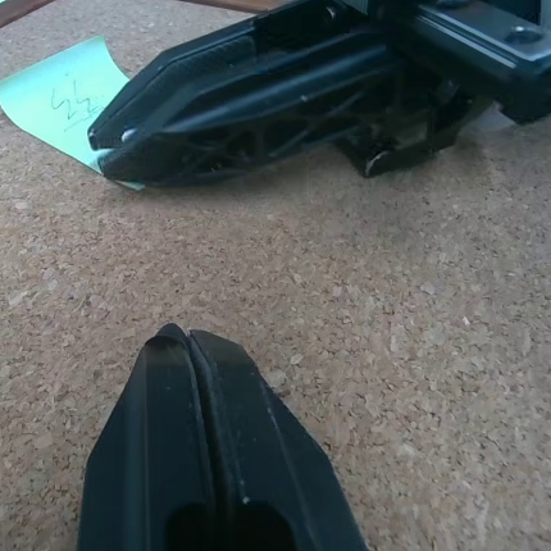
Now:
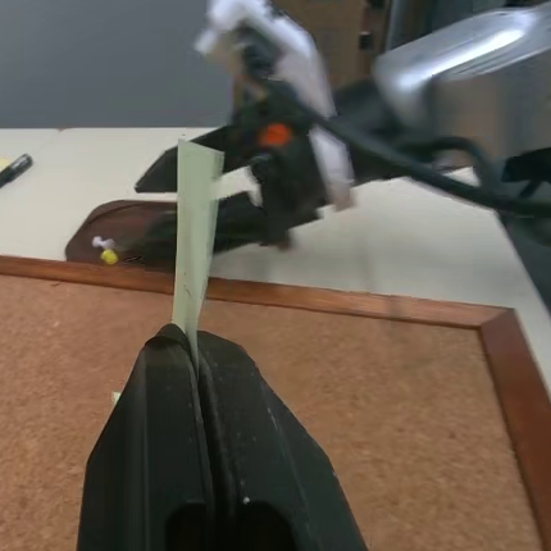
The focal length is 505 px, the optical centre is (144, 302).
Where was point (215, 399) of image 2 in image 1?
on the gripper
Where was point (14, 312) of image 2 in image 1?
[106, 11]
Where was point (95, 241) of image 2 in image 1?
out of view
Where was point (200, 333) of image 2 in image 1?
on the gripper
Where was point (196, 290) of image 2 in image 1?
moved
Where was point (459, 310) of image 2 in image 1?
out of view
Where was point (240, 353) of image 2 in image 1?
on the gripper
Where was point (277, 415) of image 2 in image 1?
on the gripper
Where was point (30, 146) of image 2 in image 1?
out of view
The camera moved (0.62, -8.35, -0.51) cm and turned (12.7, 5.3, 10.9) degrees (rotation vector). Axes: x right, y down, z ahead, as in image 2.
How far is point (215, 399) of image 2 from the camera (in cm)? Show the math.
In image 1: it moves with the camera, so can't triangulate
Estimated depth ≈ 7.0 cm
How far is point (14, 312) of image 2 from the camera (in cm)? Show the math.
In image 1: (106, 11)
Lens distortion: small
Without the rotation = (106, 11) rotated by (-12.7, -5.3, -10.9) degrees = (24, 157)
Shift in y = 157 − 312 = -155 px
Pixels from centre = 157 − 302 = -145 px
Depth = (focal length × move down − pixels from centre × move ahead) / shift = (505 × (-8.35) − (-145) × (-0.51)) / (-155) = (-4216.75 − 73.95) / (-155) = -4290.7 / (-155) = 27.7 cm
